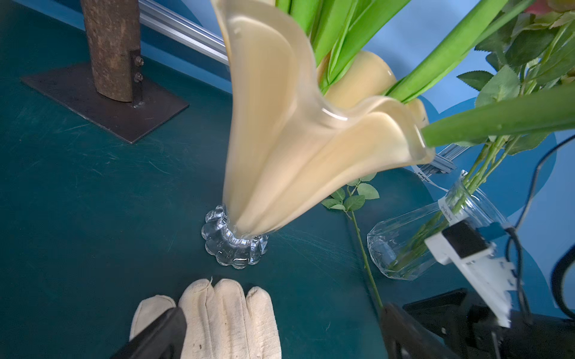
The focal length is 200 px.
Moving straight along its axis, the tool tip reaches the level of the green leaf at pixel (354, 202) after 287mm.
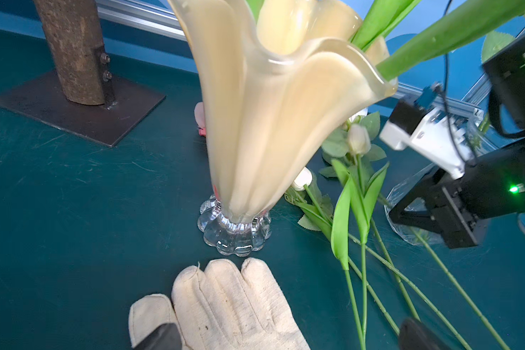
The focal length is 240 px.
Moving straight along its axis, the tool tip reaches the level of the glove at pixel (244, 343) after 69mm.
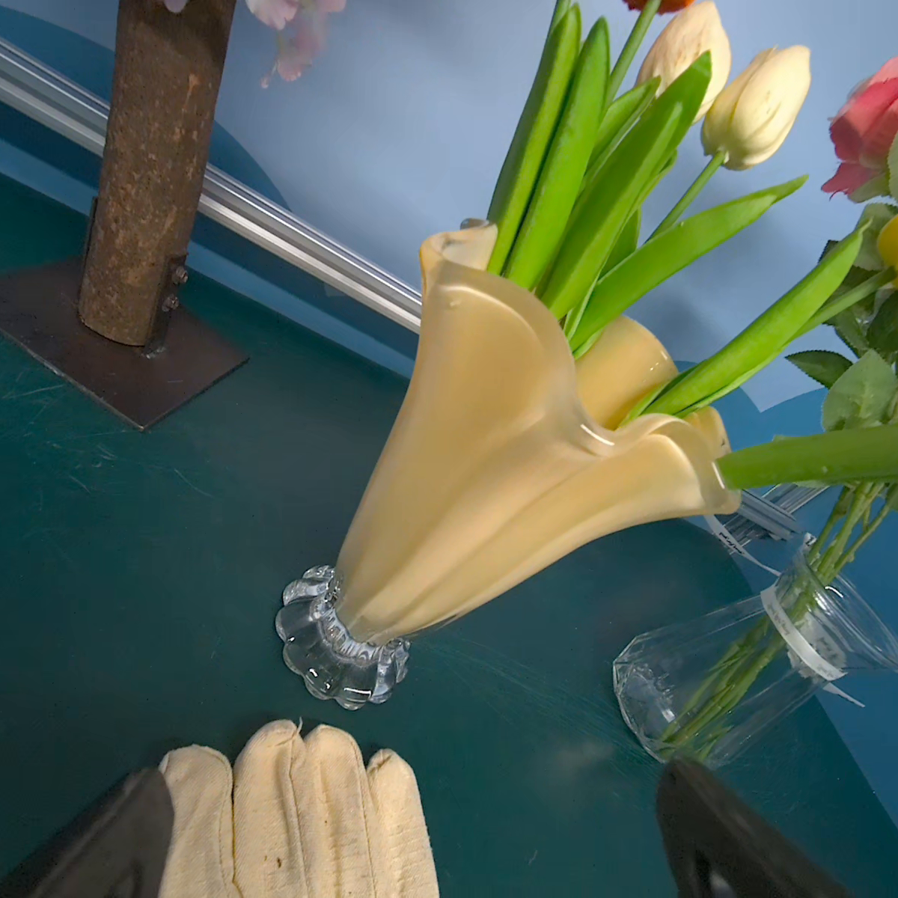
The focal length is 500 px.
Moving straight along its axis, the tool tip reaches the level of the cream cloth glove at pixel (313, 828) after 73mm.
